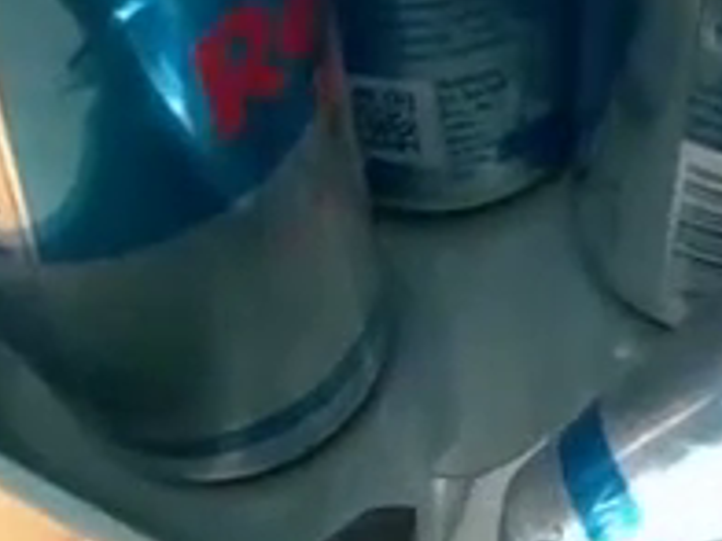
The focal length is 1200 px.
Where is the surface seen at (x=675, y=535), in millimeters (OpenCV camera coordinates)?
(30, 25, 111)

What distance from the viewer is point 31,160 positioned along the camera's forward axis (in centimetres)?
11.0

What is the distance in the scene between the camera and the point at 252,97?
117 mm

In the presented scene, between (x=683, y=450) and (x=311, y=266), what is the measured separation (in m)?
0.052

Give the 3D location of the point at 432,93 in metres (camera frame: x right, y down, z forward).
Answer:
(0.010, -0.024, 0.167)

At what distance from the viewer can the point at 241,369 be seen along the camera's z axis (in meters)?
0.152

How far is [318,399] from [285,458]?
13 mm

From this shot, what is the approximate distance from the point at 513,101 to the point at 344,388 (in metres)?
0.048

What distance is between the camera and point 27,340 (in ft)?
0.483

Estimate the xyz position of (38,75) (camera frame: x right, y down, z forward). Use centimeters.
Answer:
(-2.6, -1.6, 10.1)

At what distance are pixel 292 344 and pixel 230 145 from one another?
0.135ft

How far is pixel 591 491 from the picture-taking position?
118 millimetres

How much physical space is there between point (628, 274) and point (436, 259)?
3.3 centimetres

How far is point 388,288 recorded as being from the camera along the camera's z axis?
0.597 ft

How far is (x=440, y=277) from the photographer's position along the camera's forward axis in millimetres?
191

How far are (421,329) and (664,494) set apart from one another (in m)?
0.079

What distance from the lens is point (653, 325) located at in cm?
18.3

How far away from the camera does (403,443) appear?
0.179 metres
